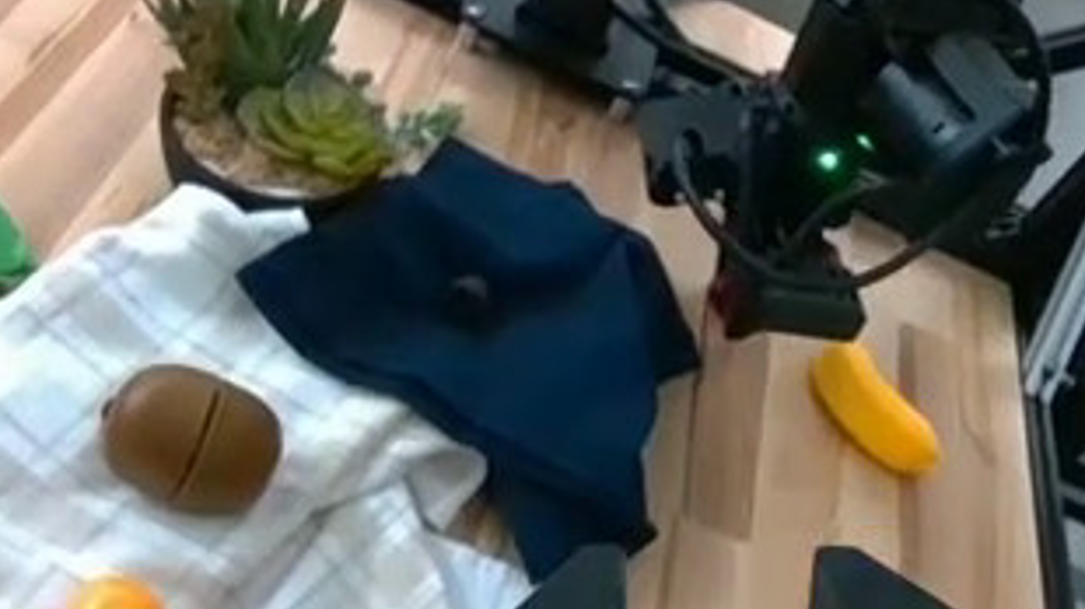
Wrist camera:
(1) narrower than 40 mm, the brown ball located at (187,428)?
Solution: No.
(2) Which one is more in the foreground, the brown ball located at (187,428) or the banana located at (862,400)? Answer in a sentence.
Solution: That's the brown ball.
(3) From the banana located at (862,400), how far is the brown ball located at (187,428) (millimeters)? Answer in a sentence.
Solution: They're about 366 mm apart.
